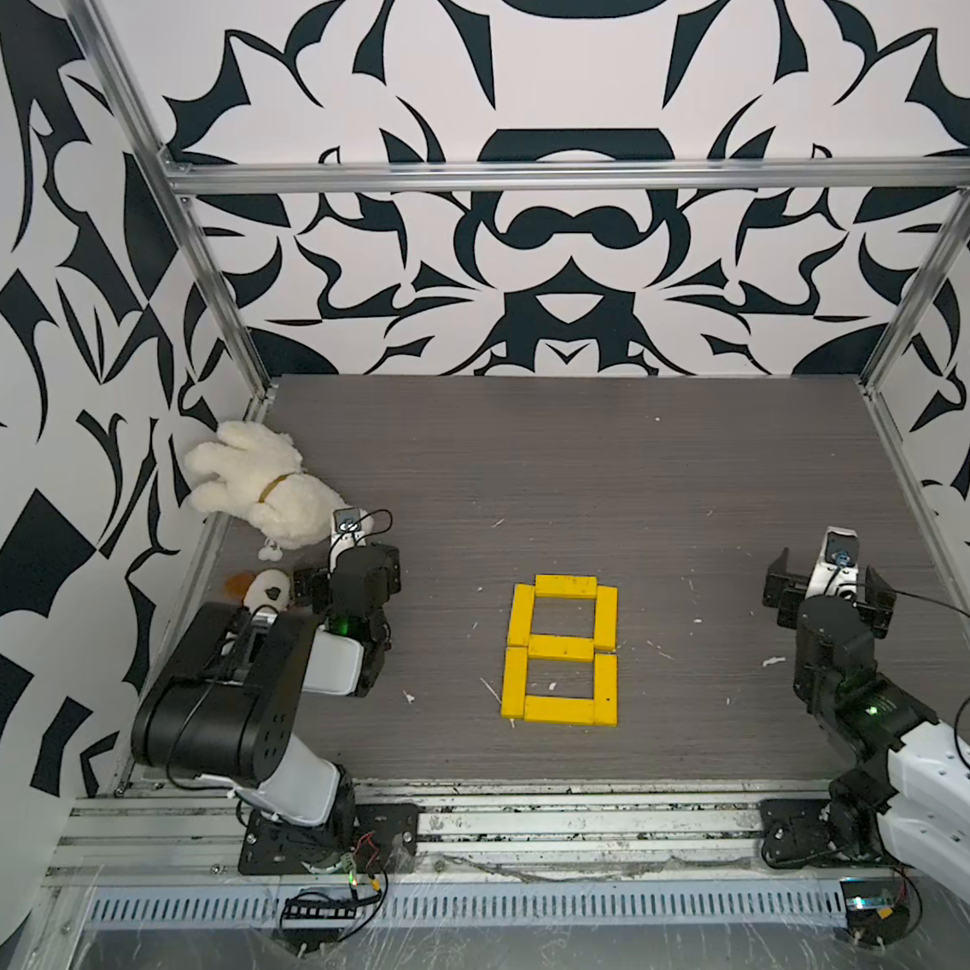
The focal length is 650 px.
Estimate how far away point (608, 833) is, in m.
0.77
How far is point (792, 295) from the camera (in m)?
1.14
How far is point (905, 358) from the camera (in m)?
1.19
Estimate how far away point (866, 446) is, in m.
1.19
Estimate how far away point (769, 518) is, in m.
1.05
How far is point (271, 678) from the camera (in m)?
0.48
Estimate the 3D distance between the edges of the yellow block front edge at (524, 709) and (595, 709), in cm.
9.3
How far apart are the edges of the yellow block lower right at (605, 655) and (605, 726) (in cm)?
9.0
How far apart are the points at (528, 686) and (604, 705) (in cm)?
10.4
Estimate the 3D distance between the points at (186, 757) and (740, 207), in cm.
98.9
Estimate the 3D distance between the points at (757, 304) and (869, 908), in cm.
87.8
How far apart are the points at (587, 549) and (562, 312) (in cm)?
43.0
